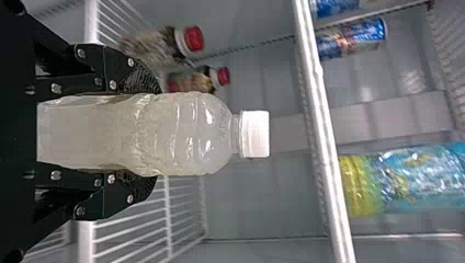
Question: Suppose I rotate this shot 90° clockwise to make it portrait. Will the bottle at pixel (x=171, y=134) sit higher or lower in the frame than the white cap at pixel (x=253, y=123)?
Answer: higher

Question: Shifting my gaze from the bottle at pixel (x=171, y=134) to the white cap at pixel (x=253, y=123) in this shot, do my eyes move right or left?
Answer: right

